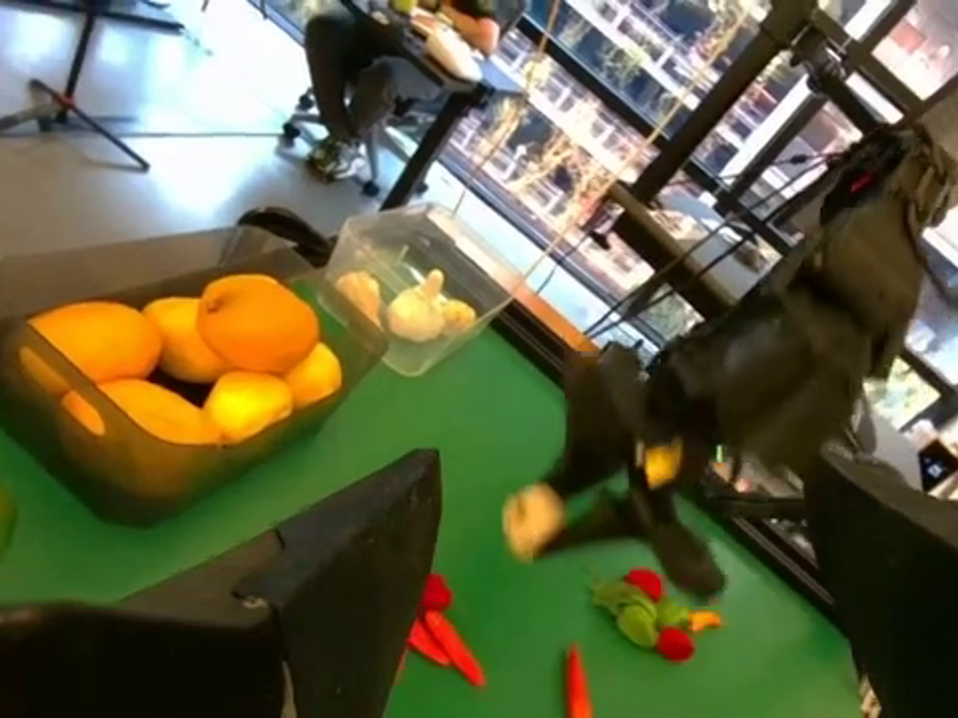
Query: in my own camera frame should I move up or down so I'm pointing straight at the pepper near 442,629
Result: It's down.
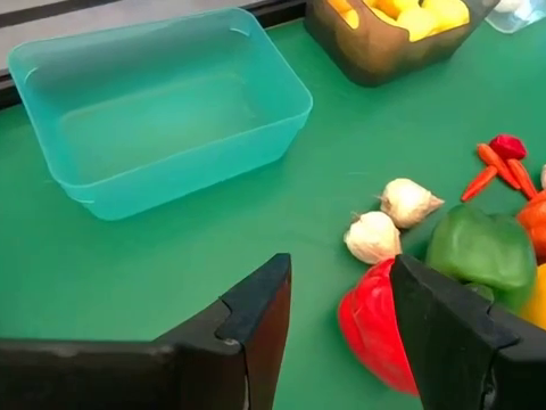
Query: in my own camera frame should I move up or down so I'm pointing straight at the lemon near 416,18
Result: It's up.
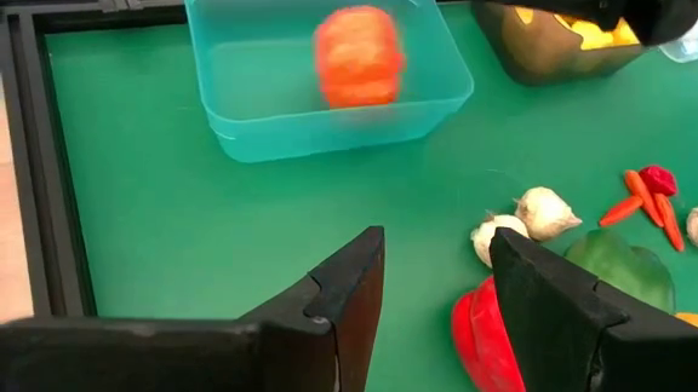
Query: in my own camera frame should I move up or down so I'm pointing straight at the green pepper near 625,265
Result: It's down.
